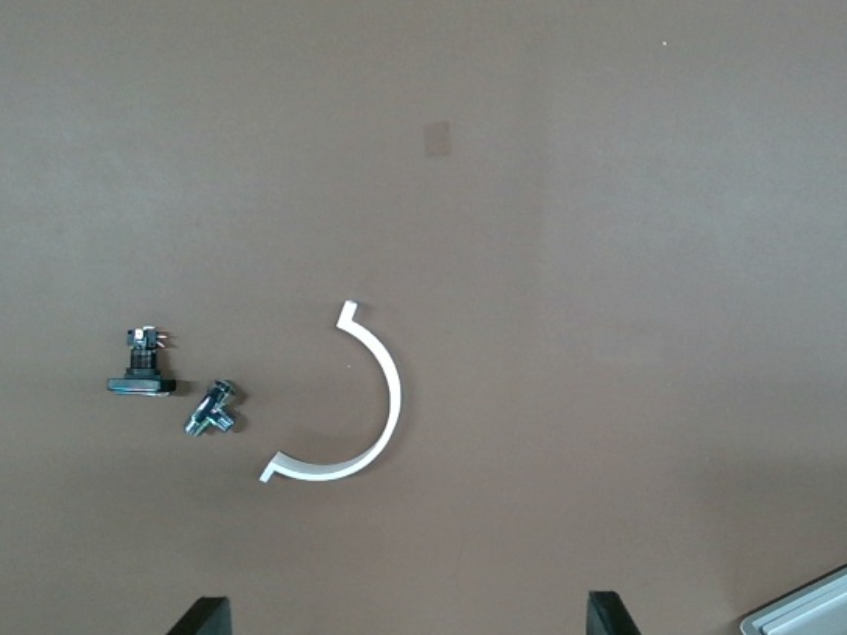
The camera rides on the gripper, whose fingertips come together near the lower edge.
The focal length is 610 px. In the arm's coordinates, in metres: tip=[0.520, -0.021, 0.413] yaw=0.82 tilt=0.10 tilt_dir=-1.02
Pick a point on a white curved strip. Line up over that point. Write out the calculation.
White curved strip: pixel (301, 470)
Spot straight below the gripper: (451, 364)
Offset right in the image ≈ -0.148 m
Offset up in the image ≈ -0.101 m
Image right, in the arm's axes = (cos(yaw), sin(yaw)) = (cos(0.82), sin(0.82)) = (0.682, 0.731)
Image up, in the arm's axes = (-sin(yaw), cos(yaw)) = (-0.731, 0.682)
Move = offset right × image right + offset up × image up = -0.148 × (0.682, 0.731) + (-0.101) × (-0.731, 0.682) = (-0.027, -0.177) m
Target = tip + move = (0.520, -0.021) + (-0.027, -0.177) = (0.493, -0.198) m
Distance to move = √((-0.027)² + (-0.177)²) = 0.179 m
Lined up already (within 0.02 m)? 0.179 ≥ 0.02, so no
